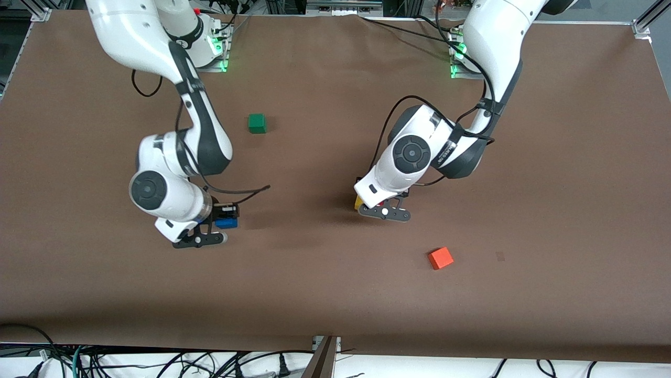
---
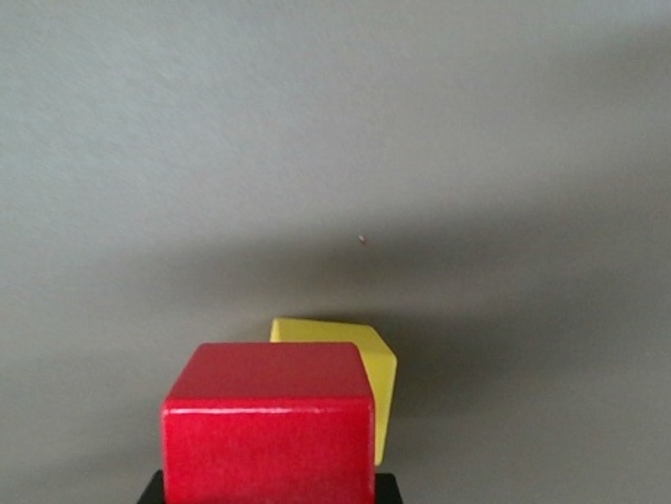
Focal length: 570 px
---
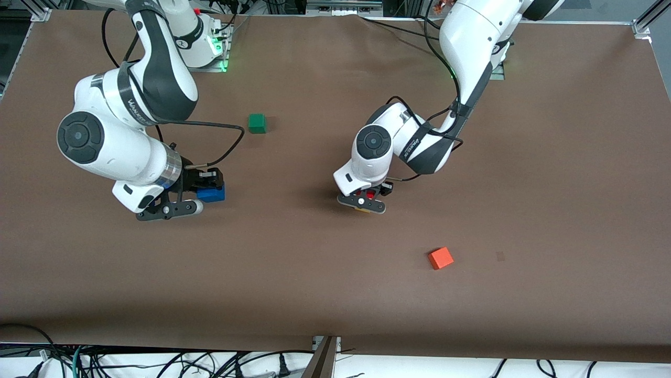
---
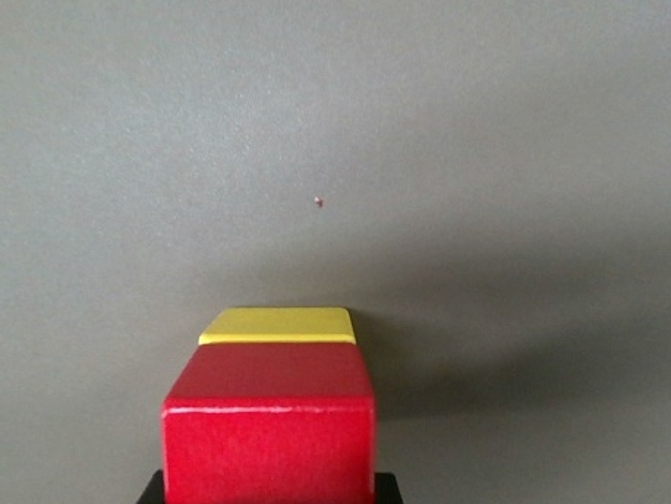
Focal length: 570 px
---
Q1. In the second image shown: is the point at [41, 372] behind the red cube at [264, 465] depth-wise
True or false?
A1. True.

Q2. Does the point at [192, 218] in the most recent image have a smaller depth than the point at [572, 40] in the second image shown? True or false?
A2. True.

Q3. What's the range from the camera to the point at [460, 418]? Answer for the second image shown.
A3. About 29.3 cm.

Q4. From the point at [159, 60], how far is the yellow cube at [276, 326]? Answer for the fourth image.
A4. About 10.7 cm.

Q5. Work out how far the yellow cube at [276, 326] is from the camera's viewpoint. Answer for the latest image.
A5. About 19.4 cm.

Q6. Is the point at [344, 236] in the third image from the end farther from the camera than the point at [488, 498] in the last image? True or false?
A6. True.

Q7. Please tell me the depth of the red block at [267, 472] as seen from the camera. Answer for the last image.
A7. About 13.1 cm.

